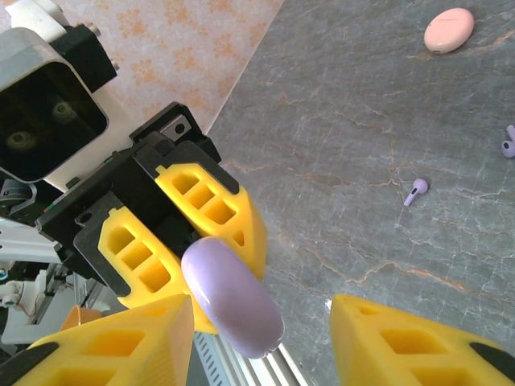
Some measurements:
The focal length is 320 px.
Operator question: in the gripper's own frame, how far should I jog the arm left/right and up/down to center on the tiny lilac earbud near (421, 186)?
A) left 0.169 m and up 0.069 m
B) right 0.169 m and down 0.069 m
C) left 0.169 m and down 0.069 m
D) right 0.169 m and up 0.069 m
B
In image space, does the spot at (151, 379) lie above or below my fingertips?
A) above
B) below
B
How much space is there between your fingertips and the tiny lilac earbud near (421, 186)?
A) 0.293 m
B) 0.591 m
A
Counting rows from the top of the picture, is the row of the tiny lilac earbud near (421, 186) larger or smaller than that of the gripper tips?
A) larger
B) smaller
B
